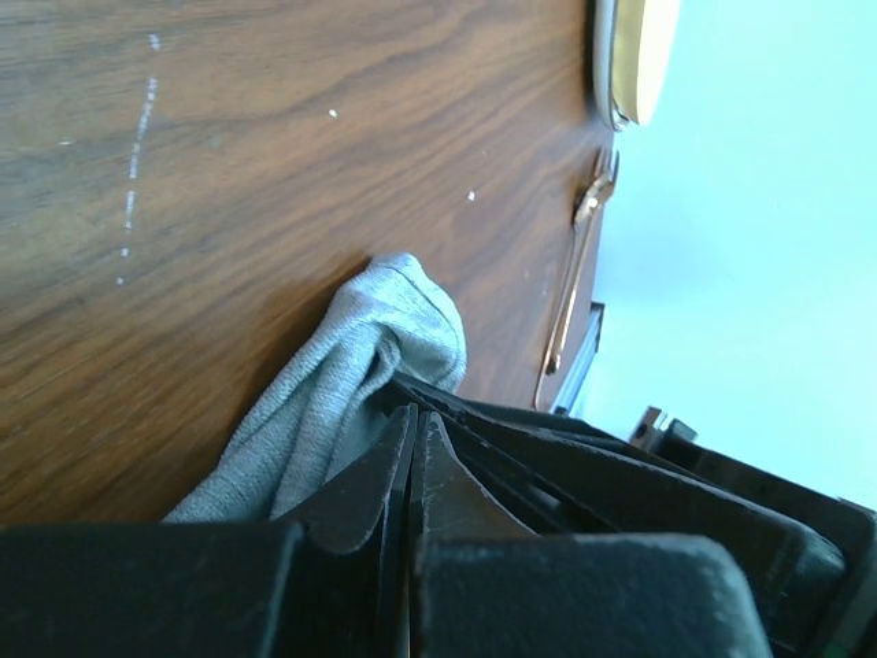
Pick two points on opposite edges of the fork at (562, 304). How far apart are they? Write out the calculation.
Actual span ~ 24.3 cm
Edges: (533, 400), (609, 150)
Span in pixels = sqrt((609 - 533)**2 + (400 - 150)**2) = 261 px
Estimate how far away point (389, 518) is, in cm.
7.8
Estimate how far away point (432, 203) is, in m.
0.205
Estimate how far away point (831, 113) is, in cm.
50.3
